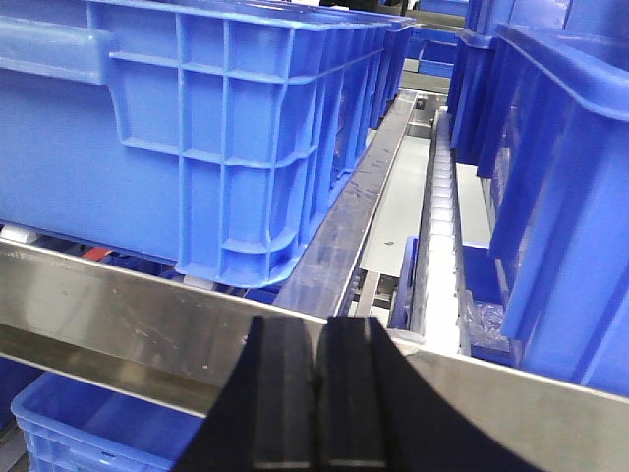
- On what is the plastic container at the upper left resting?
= On a metal frame.
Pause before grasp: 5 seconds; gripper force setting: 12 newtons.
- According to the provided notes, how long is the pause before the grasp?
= The pause before the grasp is 5 seconds.
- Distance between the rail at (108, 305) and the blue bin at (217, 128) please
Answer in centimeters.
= 13
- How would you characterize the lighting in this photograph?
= The scene is brightly lit, with visible reflections on the shiny surfaces.
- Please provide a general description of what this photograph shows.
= The photograph shows blue plastic bins on a metal frame with rails, with more blue plastic visible below the frame and dark gripper fingers at the bottom edge.
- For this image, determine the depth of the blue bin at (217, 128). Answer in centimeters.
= 26
